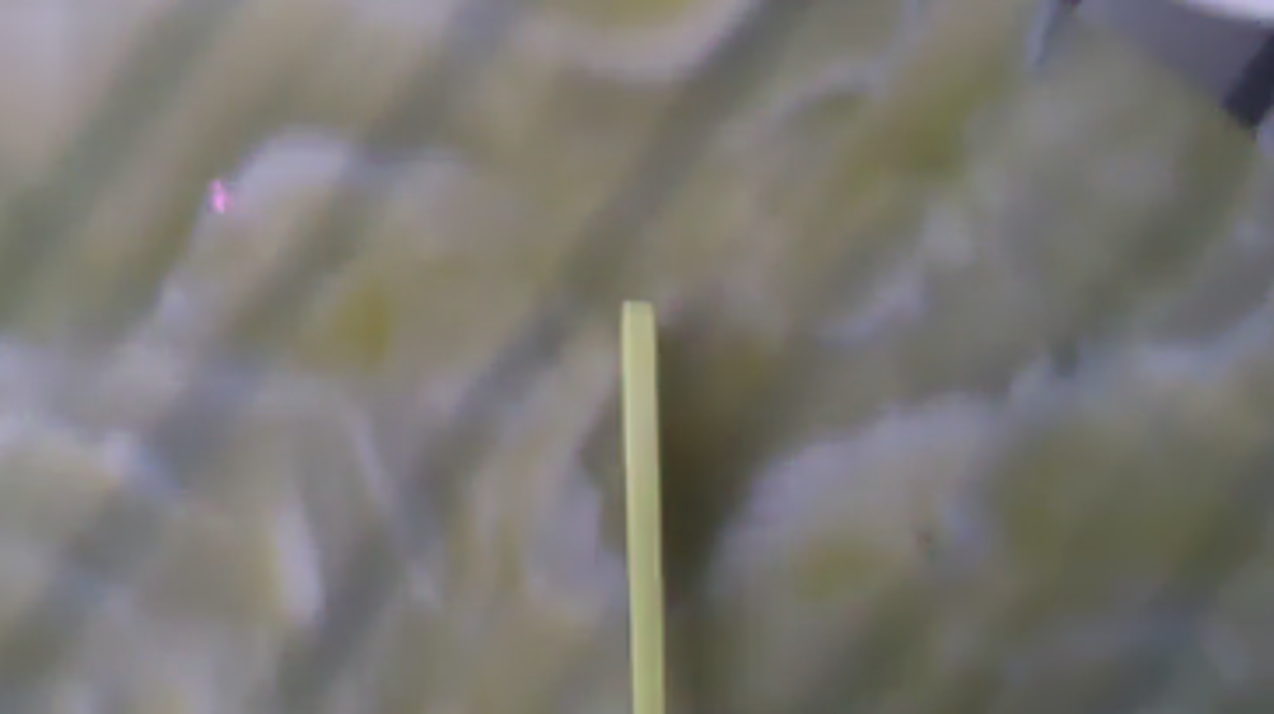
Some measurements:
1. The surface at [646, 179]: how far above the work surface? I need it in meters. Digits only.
0.000
